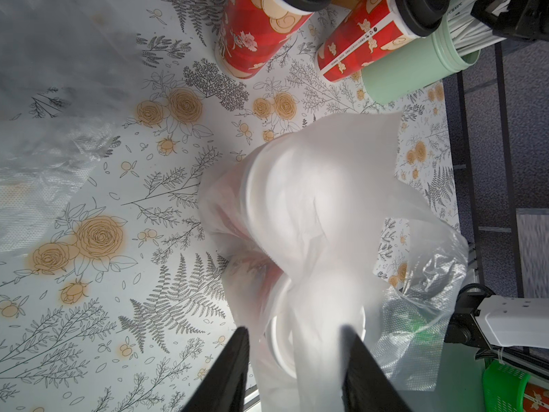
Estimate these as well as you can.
Operator: Distance of the point at column 56, row 153 from the lens?
Robot: The depth is 250 mm.
Operator: Could you tell me how far apart the point at column 290, row 174 and the point at column 280, row 30 really are?
Robot: My estimate is 156 mm.
Operator: Camera-to-point at column 290, row 174 range?
Robot: I'd say 148 mm.
Operator: Estimate depth: the point at column 486, row 304.
Robot: Depth: 380 mm.
